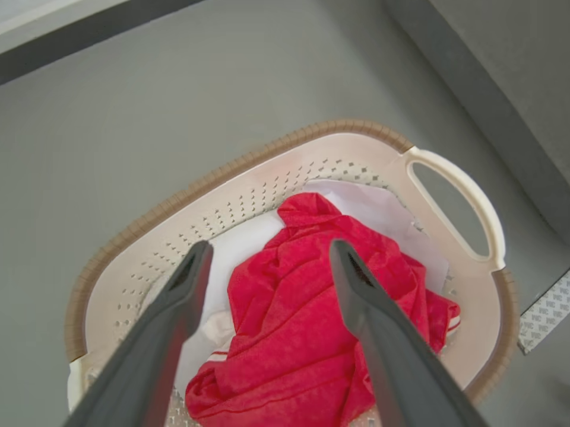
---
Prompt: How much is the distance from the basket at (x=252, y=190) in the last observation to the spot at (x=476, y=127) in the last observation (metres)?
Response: 0.340

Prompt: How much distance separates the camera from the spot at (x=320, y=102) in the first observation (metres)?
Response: 0.434

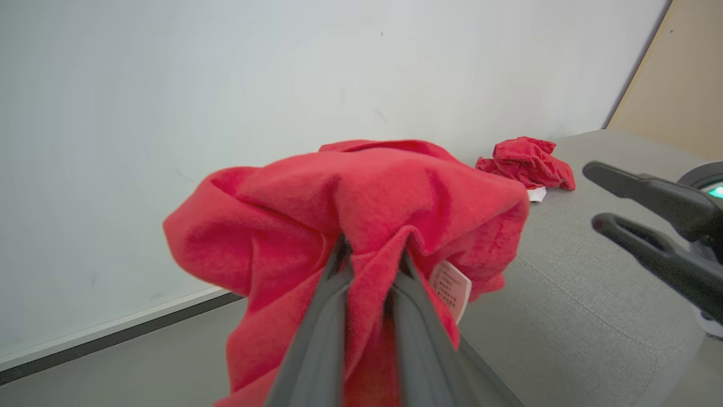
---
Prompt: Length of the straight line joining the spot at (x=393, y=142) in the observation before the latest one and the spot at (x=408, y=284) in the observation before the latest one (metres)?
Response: 0.118

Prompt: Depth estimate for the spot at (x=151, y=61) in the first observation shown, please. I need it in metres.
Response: 0.412

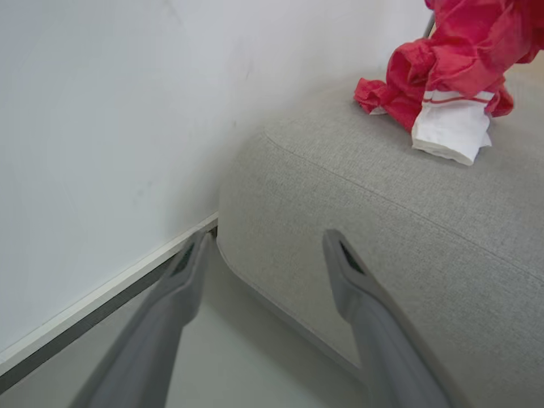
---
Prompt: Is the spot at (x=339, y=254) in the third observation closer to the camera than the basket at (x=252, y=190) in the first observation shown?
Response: Yes.

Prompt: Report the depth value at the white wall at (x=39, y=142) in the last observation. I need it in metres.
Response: 0.259

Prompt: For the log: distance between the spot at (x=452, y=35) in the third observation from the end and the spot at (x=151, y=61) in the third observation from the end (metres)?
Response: 0.387

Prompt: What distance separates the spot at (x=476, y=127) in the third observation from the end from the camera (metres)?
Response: 0.414

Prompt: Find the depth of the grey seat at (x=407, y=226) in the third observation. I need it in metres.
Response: 0.268

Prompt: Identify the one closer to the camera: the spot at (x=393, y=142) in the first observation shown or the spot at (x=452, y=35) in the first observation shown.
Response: spot at (x=393, y=142) in the first observation shown

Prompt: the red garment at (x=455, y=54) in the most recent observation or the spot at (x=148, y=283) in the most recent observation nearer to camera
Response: red garment at (x=455, y=54) in the most recent observation

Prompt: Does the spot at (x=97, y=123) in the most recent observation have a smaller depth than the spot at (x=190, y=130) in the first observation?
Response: Yes.

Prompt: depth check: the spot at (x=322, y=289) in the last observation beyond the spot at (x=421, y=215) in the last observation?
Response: Yes.

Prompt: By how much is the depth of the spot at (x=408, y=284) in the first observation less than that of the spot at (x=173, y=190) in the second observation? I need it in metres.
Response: 0.251

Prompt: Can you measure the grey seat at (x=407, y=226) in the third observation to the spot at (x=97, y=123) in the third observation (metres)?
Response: 0.341

